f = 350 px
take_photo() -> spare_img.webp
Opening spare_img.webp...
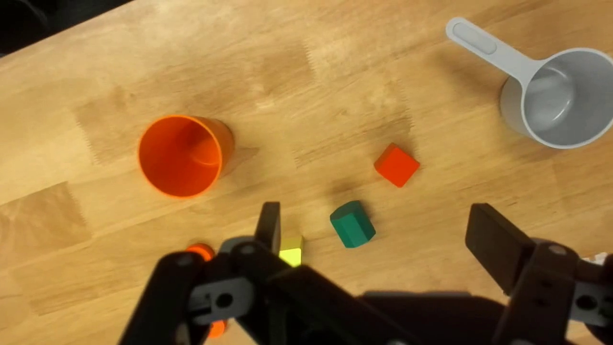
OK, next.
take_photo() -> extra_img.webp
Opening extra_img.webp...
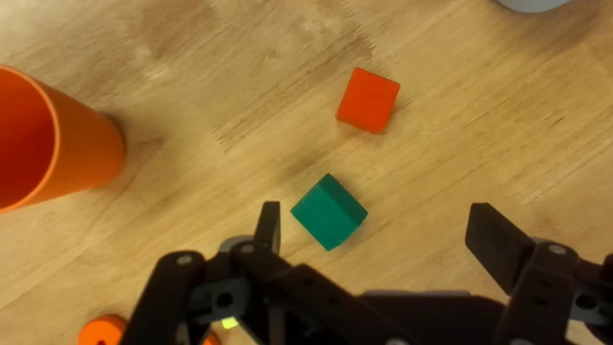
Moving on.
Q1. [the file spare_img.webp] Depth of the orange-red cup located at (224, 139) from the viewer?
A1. It's roughly 341mm from the lens.

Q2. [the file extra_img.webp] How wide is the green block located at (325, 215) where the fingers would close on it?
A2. It measures about 38mm.

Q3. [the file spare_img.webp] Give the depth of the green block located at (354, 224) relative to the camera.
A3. Somewhere near 368mm.

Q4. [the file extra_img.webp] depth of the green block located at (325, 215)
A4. About 223mm from the camera.

